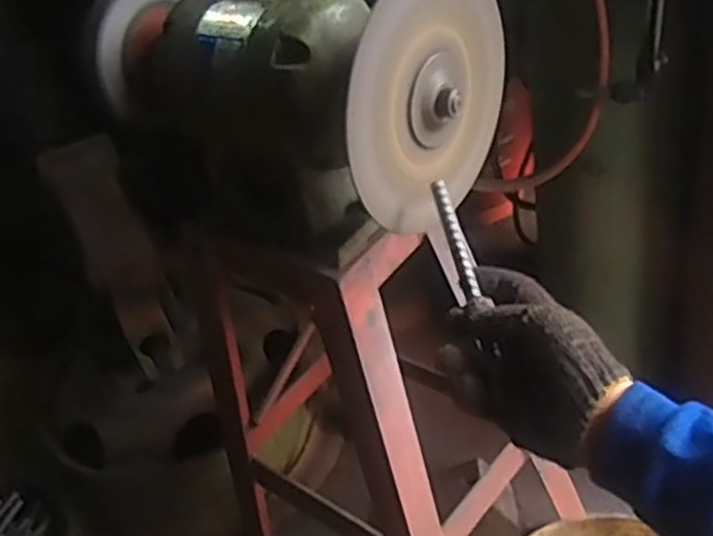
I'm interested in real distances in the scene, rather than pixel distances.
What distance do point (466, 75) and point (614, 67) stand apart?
0.36m

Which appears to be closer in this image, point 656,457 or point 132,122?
point 656,457

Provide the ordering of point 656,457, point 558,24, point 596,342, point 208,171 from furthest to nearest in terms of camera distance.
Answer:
point 558,24, point 208,171, point 596,342, point 656,457

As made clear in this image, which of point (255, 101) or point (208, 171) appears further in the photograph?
point (208, 171)

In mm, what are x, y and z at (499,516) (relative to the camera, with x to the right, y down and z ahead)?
(224, 391, 1202)

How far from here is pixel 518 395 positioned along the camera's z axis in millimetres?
523

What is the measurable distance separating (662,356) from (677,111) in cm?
37.7

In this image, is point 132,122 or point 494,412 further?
point 132,122

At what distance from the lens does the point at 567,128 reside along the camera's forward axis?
102.6 cm

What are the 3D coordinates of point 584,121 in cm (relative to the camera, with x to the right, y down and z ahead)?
(29.4, -18.8, 99.3)

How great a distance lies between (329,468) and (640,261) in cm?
62.0

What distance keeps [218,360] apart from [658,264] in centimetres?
63.3

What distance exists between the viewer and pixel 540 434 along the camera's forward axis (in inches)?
20.26

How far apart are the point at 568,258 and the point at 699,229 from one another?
20.9 centimetres

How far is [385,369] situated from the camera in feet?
2.57

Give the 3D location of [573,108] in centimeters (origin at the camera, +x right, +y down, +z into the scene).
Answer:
(28.3, -20.8, 100.4)

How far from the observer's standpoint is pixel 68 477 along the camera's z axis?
1.25m

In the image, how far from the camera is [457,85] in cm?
65.2

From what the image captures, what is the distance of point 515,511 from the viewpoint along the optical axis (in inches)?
49.11

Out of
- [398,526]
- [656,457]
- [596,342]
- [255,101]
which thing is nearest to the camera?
[656,457]

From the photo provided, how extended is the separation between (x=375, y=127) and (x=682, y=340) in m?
0.74

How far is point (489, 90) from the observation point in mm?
692

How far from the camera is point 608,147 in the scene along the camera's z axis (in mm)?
1063
